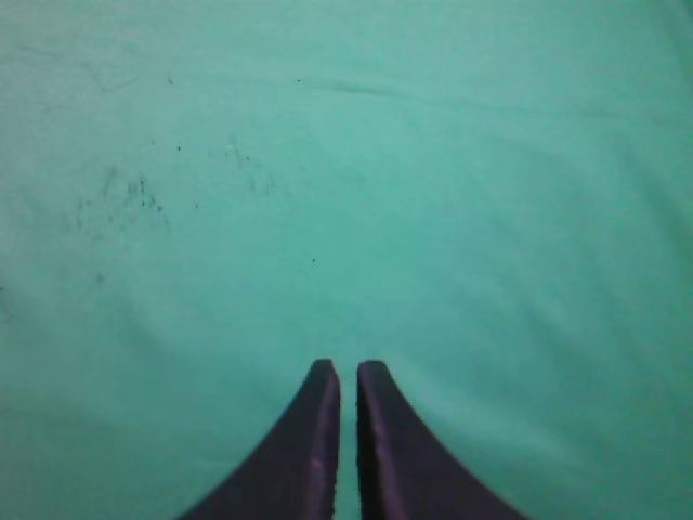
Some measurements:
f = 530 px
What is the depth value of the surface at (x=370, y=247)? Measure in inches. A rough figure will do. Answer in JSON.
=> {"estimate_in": 12}
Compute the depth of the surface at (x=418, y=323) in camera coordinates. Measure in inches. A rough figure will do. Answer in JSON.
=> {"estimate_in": 12}
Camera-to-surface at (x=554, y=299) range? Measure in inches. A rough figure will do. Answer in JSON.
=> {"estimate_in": 12}
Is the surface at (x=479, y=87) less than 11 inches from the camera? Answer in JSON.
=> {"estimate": false}
